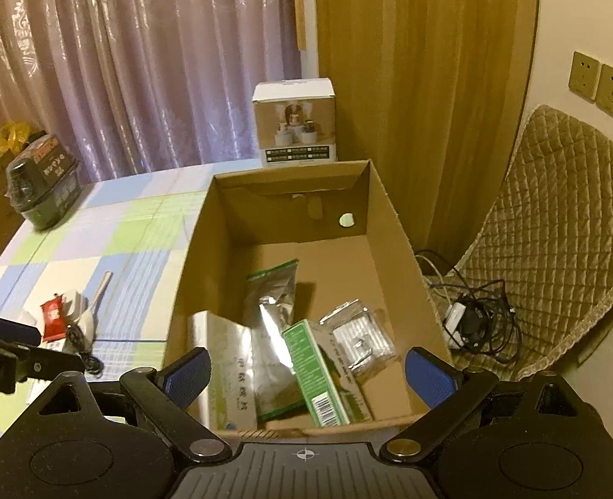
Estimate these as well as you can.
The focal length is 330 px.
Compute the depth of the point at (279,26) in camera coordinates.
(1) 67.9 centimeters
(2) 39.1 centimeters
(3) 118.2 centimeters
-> 3
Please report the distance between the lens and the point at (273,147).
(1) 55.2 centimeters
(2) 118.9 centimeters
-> 1
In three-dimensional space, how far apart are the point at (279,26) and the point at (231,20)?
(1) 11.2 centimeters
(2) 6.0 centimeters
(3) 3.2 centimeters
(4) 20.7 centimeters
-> 4
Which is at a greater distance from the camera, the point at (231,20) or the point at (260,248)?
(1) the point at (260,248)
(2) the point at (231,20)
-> 2
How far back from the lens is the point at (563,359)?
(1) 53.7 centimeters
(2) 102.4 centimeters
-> 1
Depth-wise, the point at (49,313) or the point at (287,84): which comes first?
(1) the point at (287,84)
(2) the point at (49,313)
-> 2
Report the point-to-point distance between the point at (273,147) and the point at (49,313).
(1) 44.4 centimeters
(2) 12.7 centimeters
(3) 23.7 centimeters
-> 1
